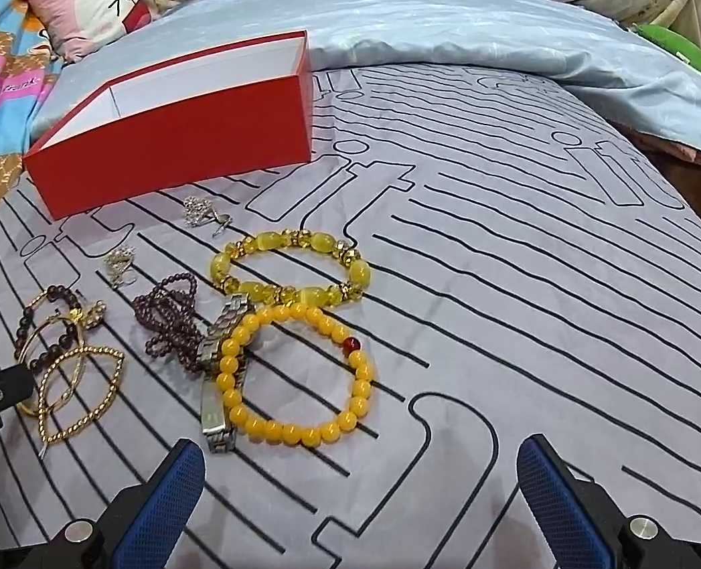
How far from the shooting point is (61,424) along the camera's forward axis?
0.523ft

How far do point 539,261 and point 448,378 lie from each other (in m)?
0.089

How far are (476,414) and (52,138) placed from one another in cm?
38.8

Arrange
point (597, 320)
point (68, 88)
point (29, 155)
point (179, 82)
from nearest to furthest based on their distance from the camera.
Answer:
point (597, 320) < point (29, 155) < point (179, 82) < point (68, 88)

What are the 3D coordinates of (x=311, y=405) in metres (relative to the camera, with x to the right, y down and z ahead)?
(-0.016, 0.048, 0.160)

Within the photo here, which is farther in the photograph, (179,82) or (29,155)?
(179,82)

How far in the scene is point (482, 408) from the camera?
0.499ft

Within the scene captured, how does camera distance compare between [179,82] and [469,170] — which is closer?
[469,170]

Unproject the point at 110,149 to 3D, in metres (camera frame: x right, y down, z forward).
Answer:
(-0.174, -0.103, 0.256)

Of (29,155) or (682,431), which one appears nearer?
(682,431)

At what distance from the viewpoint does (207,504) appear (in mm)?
133

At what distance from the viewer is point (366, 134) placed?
31.2cm

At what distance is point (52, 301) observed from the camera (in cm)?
22.0

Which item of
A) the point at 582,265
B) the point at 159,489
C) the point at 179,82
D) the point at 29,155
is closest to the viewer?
the point at 159,489

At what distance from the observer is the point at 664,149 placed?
16.89 inches

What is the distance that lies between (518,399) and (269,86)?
230 mm

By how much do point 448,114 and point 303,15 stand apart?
0.440m

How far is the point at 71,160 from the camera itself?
255 millimetres

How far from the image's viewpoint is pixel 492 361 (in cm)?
16.6

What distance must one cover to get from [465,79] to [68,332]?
1.416 feet

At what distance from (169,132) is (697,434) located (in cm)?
35.1

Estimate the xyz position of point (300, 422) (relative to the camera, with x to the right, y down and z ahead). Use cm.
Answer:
(-2.0, 5.4, 15.5)

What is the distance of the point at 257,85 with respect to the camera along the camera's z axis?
0.241 metres
